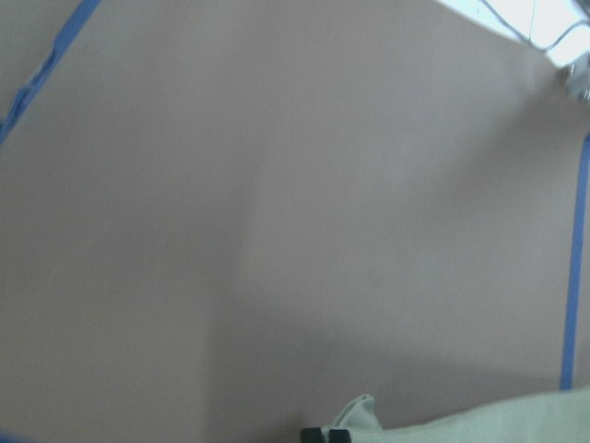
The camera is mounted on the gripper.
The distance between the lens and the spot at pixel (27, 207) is 0.237 m.
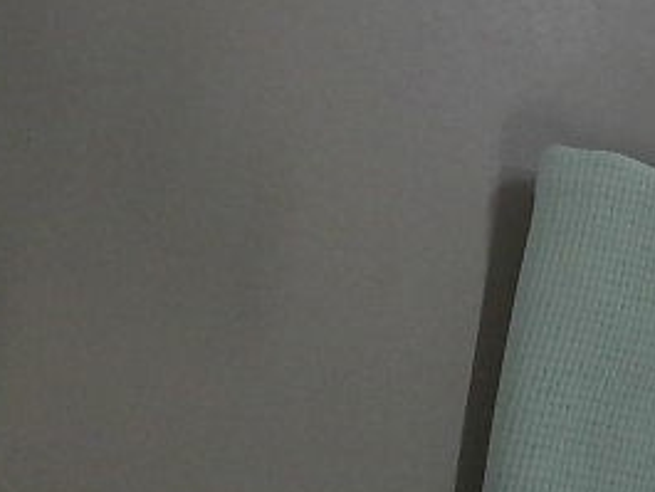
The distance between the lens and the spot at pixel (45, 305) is 0.244 m.
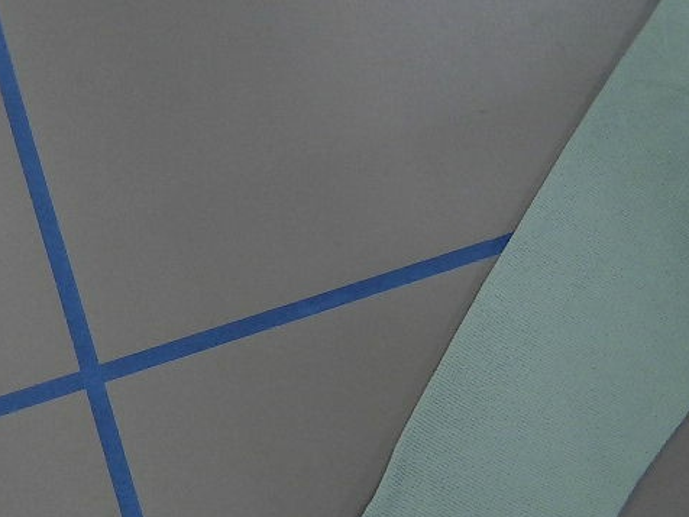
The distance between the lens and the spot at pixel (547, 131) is 0.412 m.
